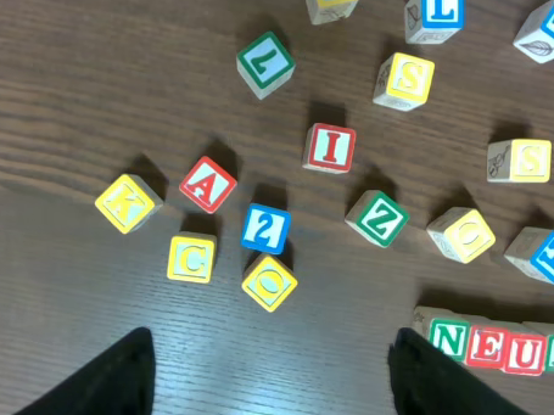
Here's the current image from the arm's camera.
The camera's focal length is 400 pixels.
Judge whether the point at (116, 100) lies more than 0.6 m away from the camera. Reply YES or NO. NO.
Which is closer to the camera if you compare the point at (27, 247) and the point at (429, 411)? In the comparison between the point at (27, 247) and the point at (429, 411), the closer to the camera is the point at (429, 411).
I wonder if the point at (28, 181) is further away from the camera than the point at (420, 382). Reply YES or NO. YES.
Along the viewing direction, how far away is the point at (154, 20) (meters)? Along the camera's viewing axis, the point at (154, 20) is 0.291 m out.
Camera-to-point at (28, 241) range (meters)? The depth of the point at (28, 241) is 0.290 m.
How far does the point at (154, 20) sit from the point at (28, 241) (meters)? A string stretched from the point at (28, 241) to the point at (154, 20) would measure 0.190 m.
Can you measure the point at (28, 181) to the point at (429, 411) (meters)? The Euclidean distance from the point at (28, 181) to the point at (429, 411) measures 0.308 m.
